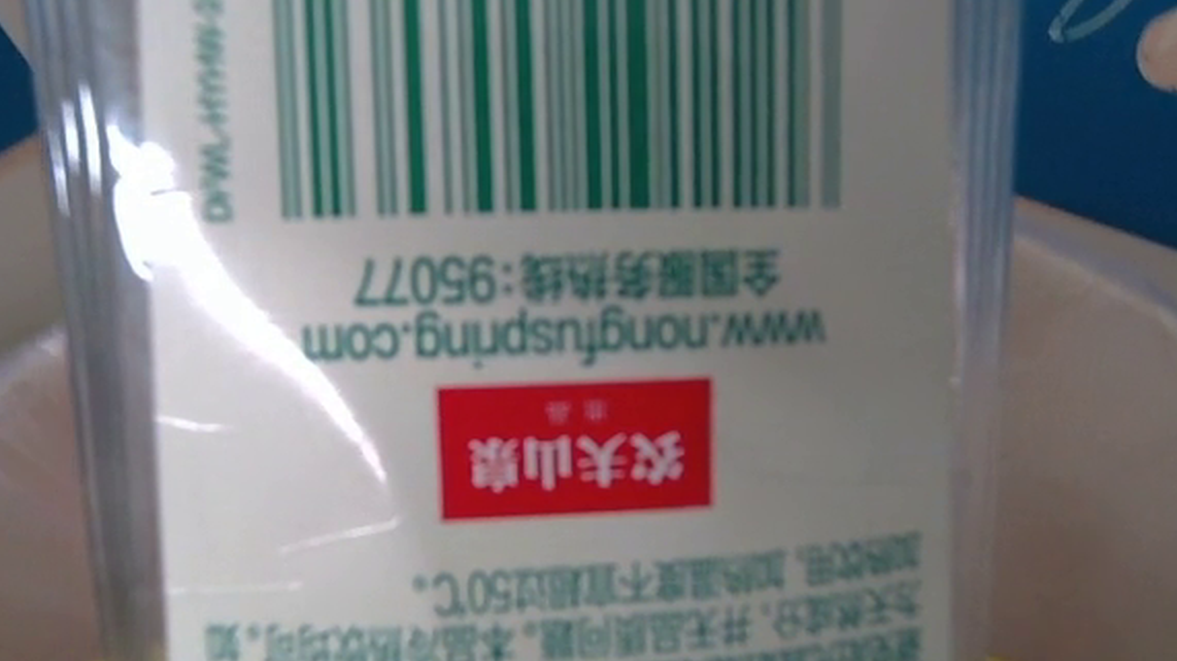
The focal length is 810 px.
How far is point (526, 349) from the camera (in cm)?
4.9
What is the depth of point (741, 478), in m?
0.050
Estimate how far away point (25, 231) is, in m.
0.587
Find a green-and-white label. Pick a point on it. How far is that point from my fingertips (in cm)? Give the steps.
Where the fingertips would meet: pixel (576, 645), depth ≈ 9.4 cm
Green-and-white label: pixel (539, 196), depth ≈ 4.9 cm
Ahead = object depth − fingertip depth = 4.9 − 9.4 = -4.5 cm
Right of the fingertips ≈ -0.3 cm
Down from the fingertips ≈ -4.3 cm
Straight-line distance = √(ahead² + right² + down²) = √((-4.5)² + (-0.3)² + (-4.3)²) = 6.2 cm
